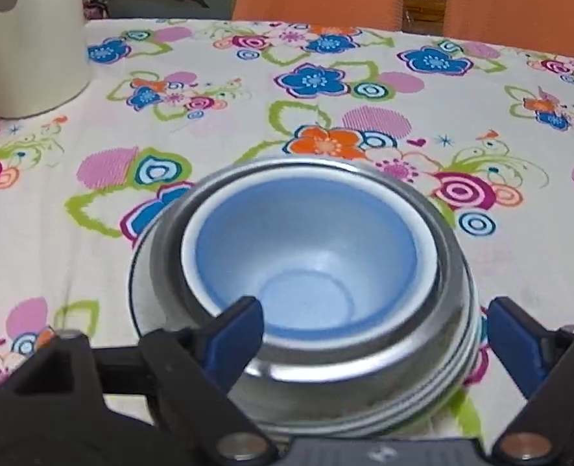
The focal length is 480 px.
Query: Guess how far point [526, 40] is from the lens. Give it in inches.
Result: 36.6 in
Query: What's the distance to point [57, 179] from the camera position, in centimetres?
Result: 35.5 cm
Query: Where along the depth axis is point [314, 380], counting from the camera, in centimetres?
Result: 17.2 cm
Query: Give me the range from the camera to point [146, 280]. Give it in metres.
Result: 0.218 m
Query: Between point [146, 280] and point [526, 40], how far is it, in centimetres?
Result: 103.3 cm
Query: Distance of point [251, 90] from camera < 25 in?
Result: Yep
